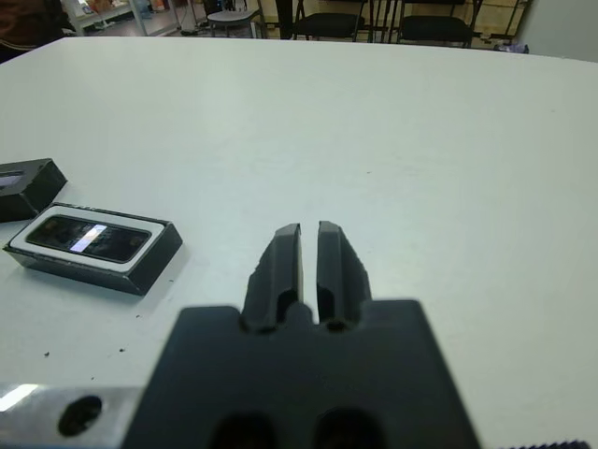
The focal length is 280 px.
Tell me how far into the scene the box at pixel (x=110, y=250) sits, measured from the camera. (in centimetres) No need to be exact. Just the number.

18

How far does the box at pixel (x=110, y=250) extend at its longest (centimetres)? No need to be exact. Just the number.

11

